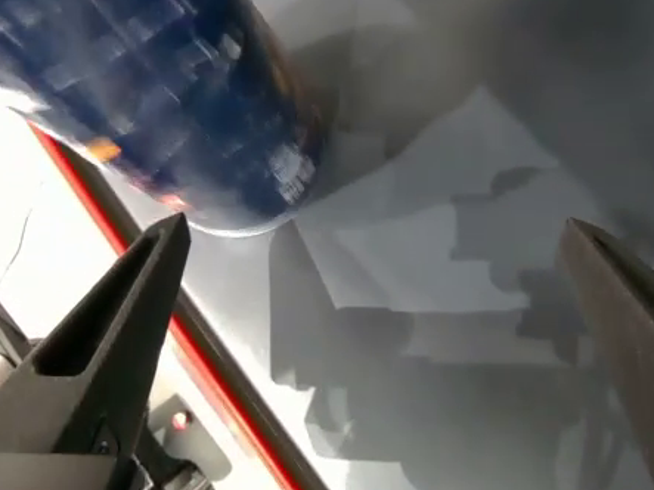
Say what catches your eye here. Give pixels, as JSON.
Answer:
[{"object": "red edge strip", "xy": [96, 211]}]

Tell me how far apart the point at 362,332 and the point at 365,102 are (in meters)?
0.101

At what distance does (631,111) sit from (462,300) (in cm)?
10.2

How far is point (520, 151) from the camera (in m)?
0.199

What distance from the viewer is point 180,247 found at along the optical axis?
120mm

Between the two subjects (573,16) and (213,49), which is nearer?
(213,49)

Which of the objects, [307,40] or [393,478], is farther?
[307,40]

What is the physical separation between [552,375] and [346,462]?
0.279 feet

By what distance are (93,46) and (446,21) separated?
0.181 meters

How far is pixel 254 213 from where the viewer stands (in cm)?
17.3

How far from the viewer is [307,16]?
8.87 inches

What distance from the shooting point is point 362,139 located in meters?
0.209

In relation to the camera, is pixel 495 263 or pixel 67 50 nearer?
pixel 67 50

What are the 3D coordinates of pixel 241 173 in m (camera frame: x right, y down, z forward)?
(-0.024, -0.020, 0.136)

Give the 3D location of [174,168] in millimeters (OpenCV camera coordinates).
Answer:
(-37, -18, 118)

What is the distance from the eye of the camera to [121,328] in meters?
0.085

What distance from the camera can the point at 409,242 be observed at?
0.197 m

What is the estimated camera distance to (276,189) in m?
0.164
